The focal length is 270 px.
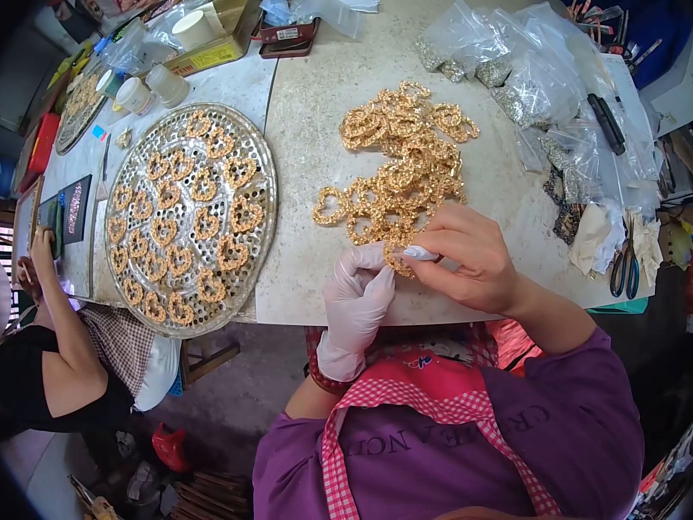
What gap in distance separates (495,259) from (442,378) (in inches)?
6.51

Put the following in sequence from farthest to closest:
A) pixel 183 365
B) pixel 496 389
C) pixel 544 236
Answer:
pixel 183 365 → pixel 544 236 → pixel 496 389

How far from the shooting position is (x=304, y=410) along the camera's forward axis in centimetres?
35.2

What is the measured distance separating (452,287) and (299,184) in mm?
226

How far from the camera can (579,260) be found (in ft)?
0.951

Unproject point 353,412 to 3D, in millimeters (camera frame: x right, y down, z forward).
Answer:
(6, 175, 271)

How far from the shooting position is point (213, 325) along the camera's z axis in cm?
33.3

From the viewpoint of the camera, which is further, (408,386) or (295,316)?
(295,316)

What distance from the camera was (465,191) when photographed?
1.038 ft

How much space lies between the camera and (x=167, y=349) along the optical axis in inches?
21.51

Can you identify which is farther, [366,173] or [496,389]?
[366,173]

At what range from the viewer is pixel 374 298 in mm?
242

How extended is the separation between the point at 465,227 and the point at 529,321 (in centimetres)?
14.1

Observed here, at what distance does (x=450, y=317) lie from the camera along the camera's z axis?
319 millimetres

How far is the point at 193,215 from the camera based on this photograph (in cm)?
33.9

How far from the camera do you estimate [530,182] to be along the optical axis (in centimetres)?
31.1

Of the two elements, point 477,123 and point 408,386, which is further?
point 477,123

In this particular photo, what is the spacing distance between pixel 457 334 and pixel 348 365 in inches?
10.21

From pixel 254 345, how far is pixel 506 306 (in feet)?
3.623

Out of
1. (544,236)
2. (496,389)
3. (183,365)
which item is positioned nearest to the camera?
(496,389)

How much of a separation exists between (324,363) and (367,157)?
259 mm

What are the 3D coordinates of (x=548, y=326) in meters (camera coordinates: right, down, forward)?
(0.226, 0.076, 0.231)

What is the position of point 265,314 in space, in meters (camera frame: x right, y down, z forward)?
(-0.104, 0.069, 0.326)
